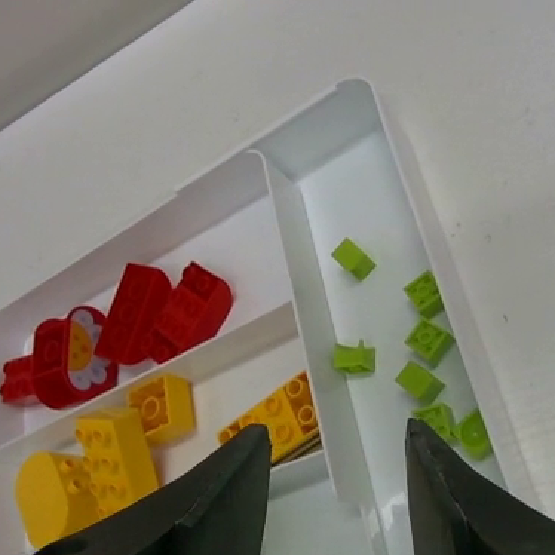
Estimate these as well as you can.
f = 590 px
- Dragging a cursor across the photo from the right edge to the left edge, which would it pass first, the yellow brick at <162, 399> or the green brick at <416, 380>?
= the green brick
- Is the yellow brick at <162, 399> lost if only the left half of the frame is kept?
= no
